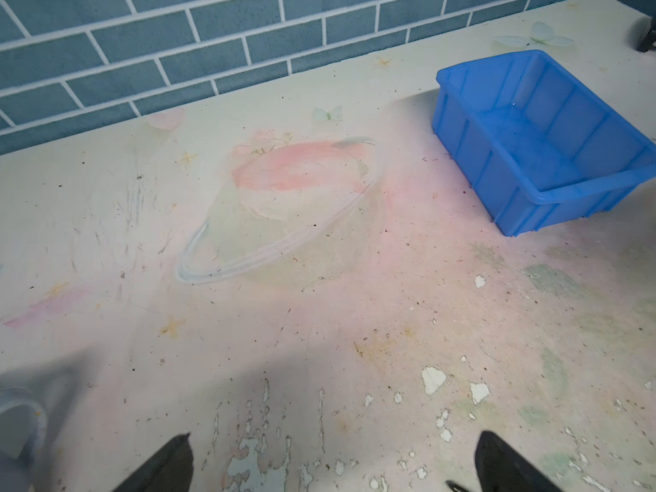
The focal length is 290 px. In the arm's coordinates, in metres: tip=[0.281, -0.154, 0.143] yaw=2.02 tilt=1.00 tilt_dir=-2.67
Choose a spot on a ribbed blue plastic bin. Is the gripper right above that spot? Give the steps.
Ribbed blue plastic bin: pixel (552, 157)
Where the gripper would land: (336, 446)
Gap right in the image ≈ 0.249 m
Gap up in the image ≈ 0.266 m
Image right, in the arm's axes = (cos(yaw), sin(yaw)) = (cos(2.02), sin(2.02)) = (-0.434, 0.901)
Image up, in the arm's axes = (-sin(yaw), cos(yaw)) = (-0.901, -0.434)
Move = gap right · image right + gap up · image up = 0.249 · (-0.434, 0.901) + 0.266 · (-0.901, -0.434) = (-0.348, 0.109) m
New position = tip + move = (0.281, -0.154) + (-0.348, 0.109) = (-0.067, -0.045) m
Distance to move = √((-0.348)² + 0.109²) = 0.365 m
Lined up (within 0.02 m)? 0.365 ≥ 0.02, so no
